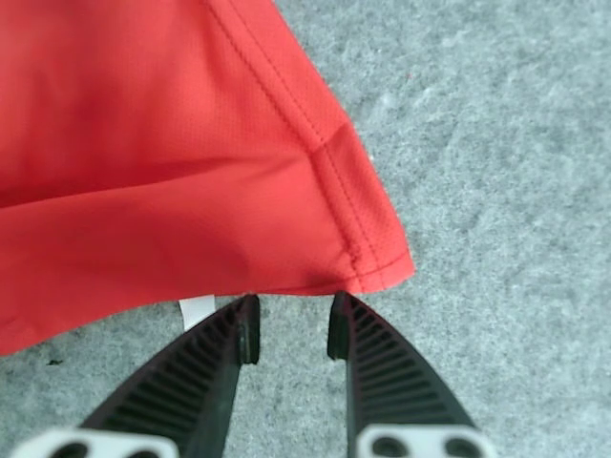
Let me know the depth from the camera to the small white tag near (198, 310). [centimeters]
15.6
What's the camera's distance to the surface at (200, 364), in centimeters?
9.8
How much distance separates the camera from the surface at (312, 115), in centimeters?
13.2
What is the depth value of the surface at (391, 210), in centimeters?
14.7
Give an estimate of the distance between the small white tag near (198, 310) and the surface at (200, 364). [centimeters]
6.0
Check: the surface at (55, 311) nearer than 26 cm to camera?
Yes.
